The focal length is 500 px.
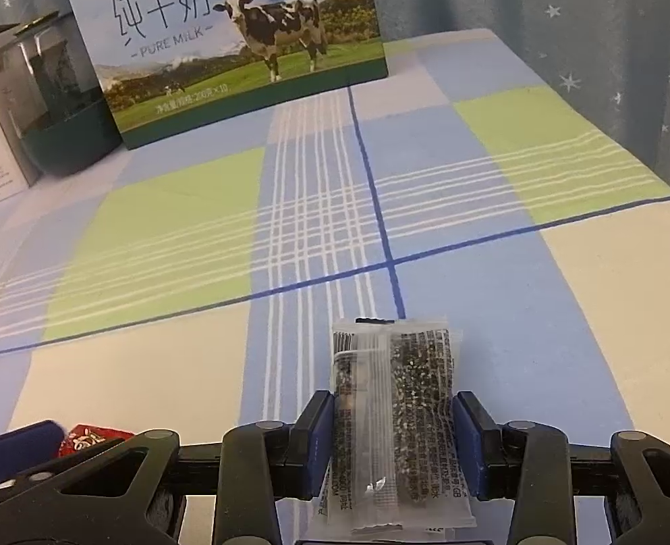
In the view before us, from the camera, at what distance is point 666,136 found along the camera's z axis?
0.771m

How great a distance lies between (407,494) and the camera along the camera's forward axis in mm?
125

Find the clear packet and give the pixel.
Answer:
(395, 423)

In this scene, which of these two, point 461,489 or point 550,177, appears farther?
point 550,177

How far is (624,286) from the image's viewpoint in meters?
0.198

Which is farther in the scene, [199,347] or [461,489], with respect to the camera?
[199,347]

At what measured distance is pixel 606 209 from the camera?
237mm

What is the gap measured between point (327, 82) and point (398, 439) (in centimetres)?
39.0

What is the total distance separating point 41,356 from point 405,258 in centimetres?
22.2

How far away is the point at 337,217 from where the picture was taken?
28.9 cm

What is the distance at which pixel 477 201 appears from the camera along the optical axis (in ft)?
0.881

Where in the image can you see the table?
(631, 288)

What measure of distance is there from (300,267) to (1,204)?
450mm

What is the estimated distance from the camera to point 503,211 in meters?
0.256

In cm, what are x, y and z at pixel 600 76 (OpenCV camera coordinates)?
(38.1, -29.2, 62.9)

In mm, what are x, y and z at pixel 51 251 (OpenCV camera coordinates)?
(-229, -18, 362)

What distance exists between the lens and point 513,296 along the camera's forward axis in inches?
8.33

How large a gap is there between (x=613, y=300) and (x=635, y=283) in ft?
0.051

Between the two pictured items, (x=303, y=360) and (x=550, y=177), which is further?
(x=550, y=177)
